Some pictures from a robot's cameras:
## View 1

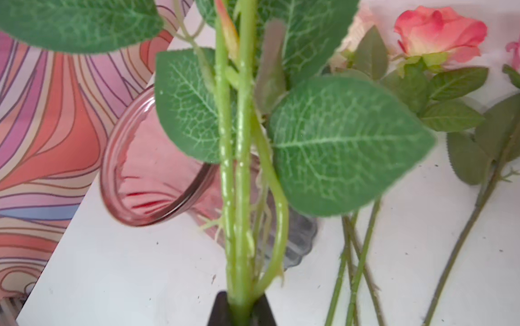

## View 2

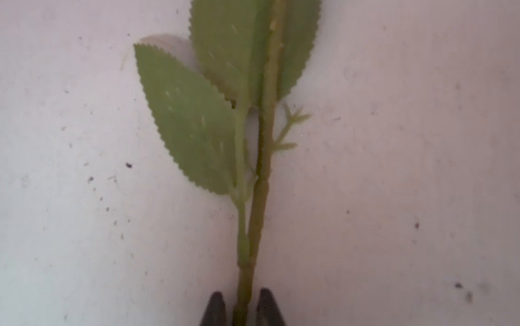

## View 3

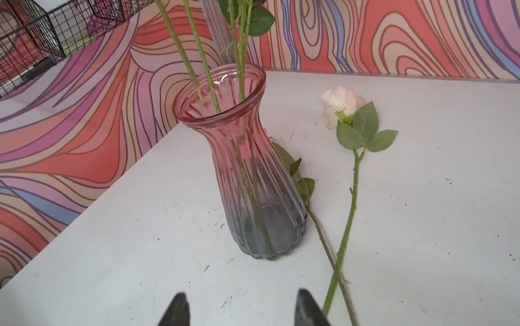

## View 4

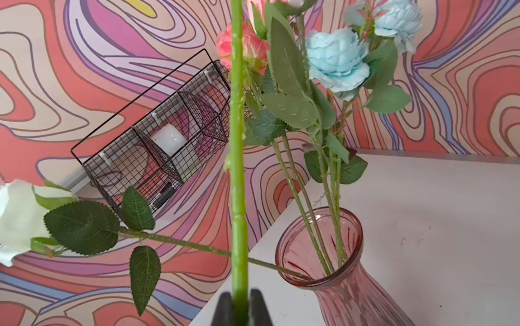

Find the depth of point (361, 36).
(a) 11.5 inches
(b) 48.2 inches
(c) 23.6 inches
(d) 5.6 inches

(a) 11.5 inches

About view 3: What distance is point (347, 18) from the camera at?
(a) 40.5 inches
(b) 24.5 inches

(b) 24.5 inches

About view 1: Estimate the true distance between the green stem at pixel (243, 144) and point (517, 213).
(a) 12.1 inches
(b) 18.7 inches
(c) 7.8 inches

(a) 12.1 inches

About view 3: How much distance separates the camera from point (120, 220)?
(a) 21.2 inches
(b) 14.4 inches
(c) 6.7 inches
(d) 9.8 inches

(a) 21.2 inches

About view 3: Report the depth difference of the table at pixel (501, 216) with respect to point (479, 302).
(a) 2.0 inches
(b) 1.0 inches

(a) 2.0 inches

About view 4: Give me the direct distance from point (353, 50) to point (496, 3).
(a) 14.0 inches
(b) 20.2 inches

(a) 14.0 inches

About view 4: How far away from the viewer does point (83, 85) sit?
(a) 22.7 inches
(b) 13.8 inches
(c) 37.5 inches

(a) 22.7 inches

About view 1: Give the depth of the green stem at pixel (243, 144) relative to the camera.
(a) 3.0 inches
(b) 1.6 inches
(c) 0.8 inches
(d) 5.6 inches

(a) 3.0 inches

